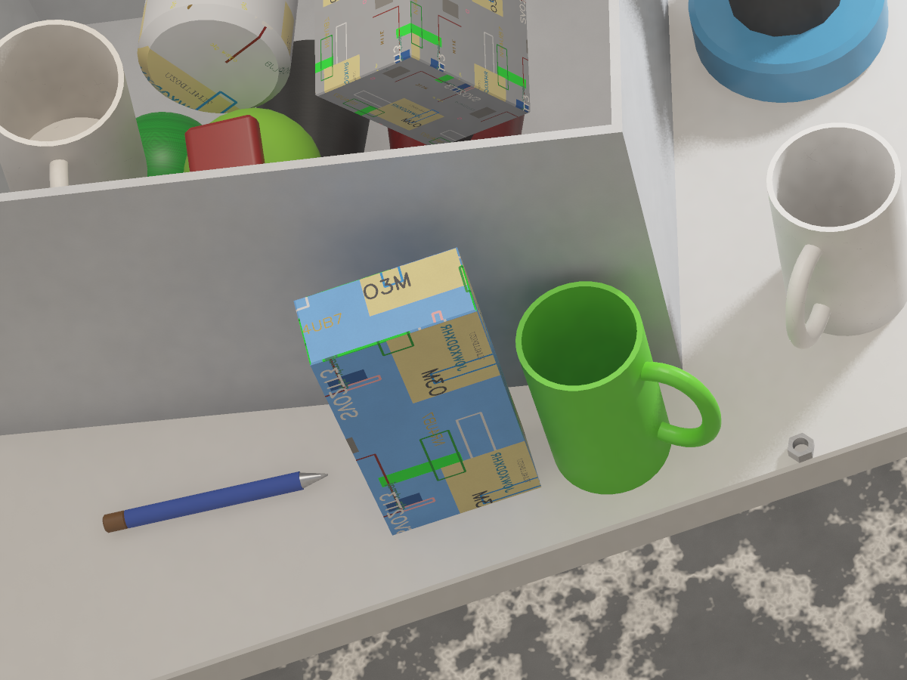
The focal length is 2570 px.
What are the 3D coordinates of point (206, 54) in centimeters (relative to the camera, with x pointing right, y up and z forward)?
(-13.2, 15.3, 137.4)

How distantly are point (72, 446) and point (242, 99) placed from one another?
0.731 ft

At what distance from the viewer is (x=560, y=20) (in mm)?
1542

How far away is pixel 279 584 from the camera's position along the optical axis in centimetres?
138.0

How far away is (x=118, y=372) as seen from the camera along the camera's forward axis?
1409 millimetres

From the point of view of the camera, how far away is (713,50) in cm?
146.9

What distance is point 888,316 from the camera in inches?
54.46

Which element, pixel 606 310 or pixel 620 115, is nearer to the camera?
pixel 620 115

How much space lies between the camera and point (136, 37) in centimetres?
160.5

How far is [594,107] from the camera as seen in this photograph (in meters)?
1.502

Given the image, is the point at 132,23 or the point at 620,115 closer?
the point at 620,115

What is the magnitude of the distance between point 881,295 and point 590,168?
0.690 ft

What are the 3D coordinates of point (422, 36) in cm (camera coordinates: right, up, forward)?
(-1.5, 15.2, 128.9)

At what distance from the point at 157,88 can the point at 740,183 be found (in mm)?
332

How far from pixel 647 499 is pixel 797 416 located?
3.62 inches

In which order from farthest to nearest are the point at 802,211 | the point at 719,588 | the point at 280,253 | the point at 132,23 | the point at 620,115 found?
the point at 719,588 > the point at 132,23 > the point at 802,211 > the point at 280,253 > the point at 620,115

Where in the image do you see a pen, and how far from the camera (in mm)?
(209,500), 1405 mm

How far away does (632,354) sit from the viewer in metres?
1.282
